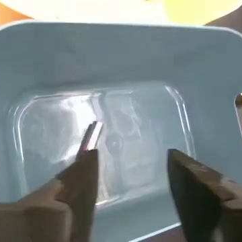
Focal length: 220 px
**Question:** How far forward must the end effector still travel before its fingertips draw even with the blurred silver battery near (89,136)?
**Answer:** 157 millimeters

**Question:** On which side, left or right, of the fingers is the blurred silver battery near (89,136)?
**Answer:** Left

